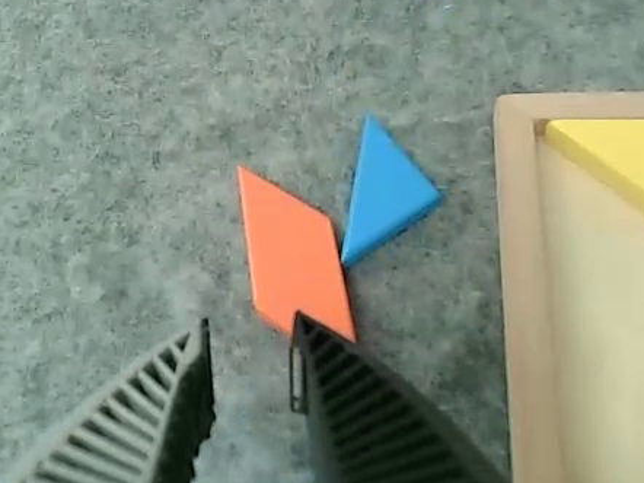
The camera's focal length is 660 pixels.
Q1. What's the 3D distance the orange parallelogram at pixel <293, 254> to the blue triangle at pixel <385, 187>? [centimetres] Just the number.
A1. 3.3

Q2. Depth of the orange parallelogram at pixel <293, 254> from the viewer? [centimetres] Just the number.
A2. 18.4

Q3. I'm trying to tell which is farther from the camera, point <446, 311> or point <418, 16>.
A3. point <418, 16>

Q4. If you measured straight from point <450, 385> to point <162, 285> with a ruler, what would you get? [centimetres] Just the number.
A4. 8.5

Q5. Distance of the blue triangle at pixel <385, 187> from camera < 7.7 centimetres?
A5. No.

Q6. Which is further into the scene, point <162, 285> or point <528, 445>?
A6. point <162, 285>

